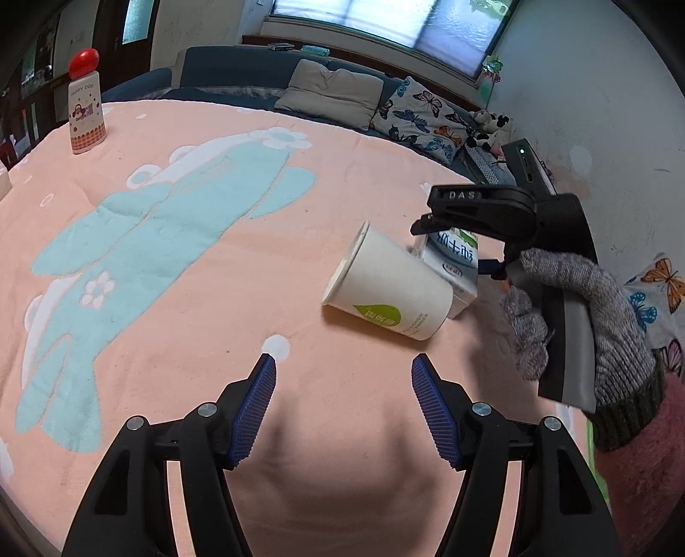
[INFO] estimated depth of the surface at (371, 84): 1.297 meters.
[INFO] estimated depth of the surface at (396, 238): 0.292 meters.
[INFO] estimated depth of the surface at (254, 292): 0.202 meters.
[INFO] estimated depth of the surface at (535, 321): 0.139 meters.
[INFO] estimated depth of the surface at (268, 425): 0.148 meters.
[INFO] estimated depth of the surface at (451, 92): 1.576 meters.
